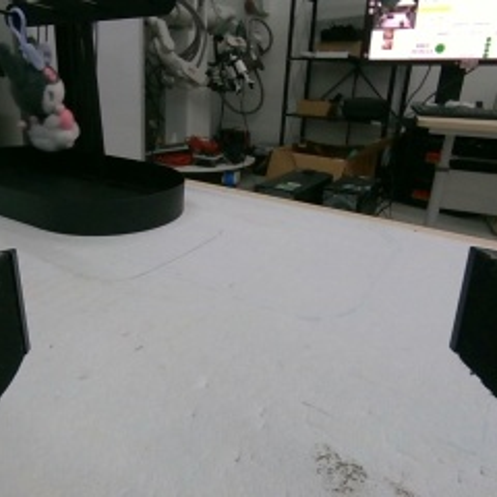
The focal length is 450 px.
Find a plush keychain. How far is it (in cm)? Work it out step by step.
Position in the image: (48, 123)
Endpoints: (10, 89), (55, 72)
Size in pixels = sqrt((55 - 10)**2 + (89 - 72)**2) = 48 px
Actual size ~ 5.4 cm
Depth = focal length * actual size / size in pixels = 450 * 5.4 / 48 = 50.6 cm
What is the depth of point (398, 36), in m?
1.501
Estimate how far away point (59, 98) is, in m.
0.507
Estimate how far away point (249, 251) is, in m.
0.346
